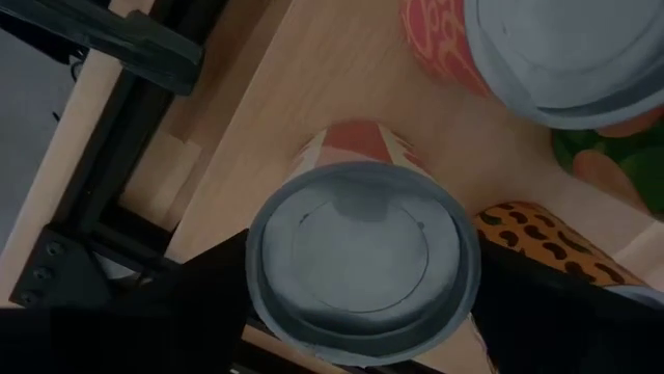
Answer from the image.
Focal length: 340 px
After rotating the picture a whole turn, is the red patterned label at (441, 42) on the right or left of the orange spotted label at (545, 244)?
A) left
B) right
A
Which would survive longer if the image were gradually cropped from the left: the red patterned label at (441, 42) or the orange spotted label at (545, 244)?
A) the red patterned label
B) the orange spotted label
B
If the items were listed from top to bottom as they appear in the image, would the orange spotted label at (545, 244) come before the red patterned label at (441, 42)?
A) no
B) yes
A
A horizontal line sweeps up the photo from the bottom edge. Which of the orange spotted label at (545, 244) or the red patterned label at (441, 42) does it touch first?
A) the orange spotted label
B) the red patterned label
A
